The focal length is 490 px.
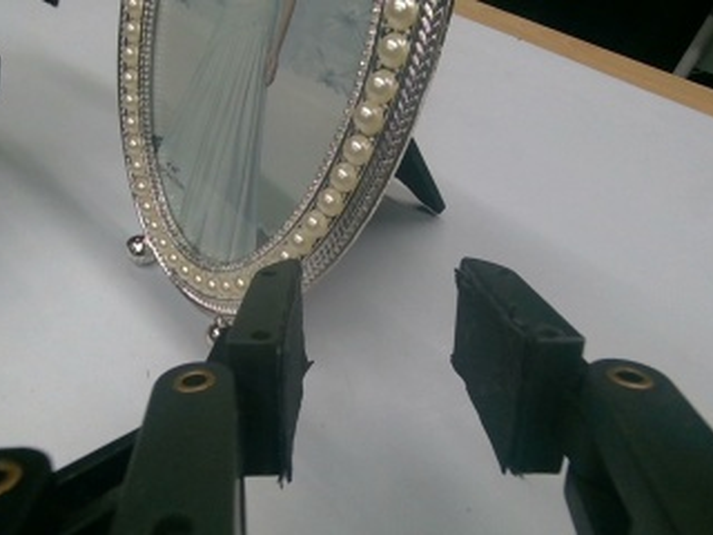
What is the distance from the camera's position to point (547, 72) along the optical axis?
349 millimetres

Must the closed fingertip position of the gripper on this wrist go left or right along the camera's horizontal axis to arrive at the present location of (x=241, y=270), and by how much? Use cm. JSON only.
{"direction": "left", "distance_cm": 4.0}

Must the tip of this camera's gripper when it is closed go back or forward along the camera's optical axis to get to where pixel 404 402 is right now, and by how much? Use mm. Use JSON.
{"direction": "forward", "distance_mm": 56}

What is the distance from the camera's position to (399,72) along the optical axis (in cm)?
11.3

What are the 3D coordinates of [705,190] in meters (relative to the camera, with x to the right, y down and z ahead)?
(0.193, -0.043, 0.274)

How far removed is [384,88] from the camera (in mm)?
115

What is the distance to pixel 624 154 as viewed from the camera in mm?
289

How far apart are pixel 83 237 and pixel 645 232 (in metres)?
0.263

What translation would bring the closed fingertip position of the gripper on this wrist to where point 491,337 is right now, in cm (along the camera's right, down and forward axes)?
(1.9, 0.6, -2.8)

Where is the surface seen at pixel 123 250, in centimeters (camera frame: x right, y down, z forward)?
(-9.7, -0.7, 19.9)

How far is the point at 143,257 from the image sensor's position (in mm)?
194

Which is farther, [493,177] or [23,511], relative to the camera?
[493,177]

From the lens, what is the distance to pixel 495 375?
83 mm

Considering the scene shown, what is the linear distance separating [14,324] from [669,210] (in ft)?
1.003

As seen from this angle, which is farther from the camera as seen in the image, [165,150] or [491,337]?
[165,150]

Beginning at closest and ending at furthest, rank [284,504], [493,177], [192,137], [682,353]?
[284,504] < [192,137] < [682,353] < [493,177]

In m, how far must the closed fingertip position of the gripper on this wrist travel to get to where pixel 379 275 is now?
0.094

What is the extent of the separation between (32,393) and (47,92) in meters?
0.194

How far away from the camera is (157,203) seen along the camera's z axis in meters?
0.177

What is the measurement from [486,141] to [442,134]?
2.6 cm

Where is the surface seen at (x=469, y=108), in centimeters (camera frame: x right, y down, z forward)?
(7.0, -9.9, 30.4)

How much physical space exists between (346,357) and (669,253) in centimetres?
17.0

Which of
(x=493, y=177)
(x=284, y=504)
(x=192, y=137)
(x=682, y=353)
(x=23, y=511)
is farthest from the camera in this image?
(x=493, y=177)

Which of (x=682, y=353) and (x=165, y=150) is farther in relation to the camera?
(x=682, y=353)

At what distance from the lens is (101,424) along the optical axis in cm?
15.1

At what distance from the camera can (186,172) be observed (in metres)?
0.168

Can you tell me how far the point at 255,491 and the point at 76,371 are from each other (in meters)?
0.075
